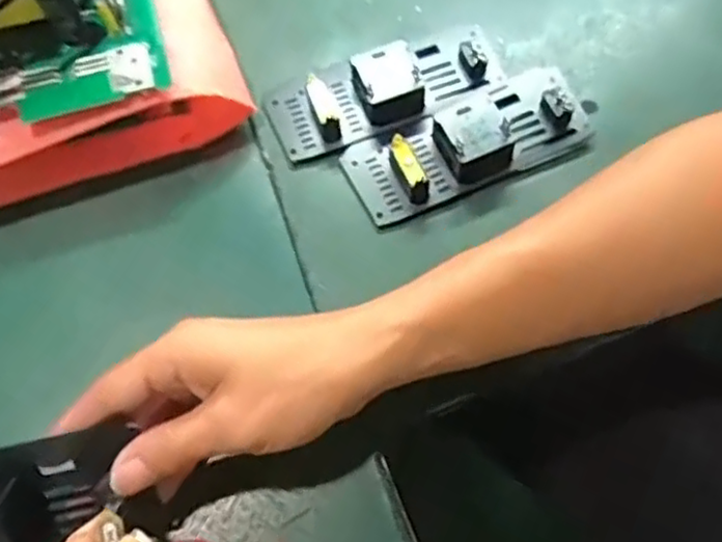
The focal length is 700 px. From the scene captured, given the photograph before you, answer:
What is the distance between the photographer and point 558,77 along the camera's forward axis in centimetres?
41.8

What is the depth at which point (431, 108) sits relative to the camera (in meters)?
0.419

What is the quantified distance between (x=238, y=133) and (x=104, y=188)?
0.086 metres

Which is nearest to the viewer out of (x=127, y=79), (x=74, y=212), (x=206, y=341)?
(x=206, y=341)

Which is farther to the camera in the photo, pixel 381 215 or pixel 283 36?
pixel 283 36

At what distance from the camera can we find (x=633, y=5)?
0.456 meters

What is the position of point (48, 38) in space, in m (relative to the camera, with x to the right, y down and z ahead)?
(-0.167, -0.124, 0.374)

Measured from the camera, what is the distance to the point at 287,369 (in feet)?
0.968

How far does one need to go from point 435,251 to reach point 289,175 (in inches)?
3.78

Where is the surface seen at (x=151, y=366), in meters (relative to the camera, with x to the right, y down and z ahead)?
(-0.088, 0.040, 0.300)

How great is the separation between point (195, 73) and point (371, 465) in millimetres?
229

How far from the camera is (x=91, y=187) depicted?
0.420 m

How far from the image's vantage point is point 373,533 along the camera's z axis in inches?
13.47

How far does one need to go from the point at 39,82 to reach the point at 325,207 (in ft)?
0.537

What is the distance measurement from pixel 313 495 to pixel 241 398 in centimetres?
8.9

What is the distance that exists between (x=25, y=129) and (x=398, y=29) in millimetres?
231

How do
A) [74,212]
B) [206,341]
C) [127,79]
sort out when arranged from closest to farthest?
1. [206,341]
2. [127,79]
3. [74,212]

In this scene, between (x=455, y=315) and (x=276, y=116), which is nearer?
(x=455, y=315)

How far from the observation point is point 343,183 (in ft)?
1.325

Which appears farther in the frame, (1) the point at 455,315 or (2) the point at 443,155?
(2) the point at 443,155

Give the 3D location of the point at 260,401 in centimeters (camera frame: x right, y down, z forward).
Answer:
(-4.1, 5.3, 29.0)

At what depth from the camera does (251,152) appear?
1.385 feet

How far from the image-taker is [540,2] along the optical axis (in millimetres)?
454
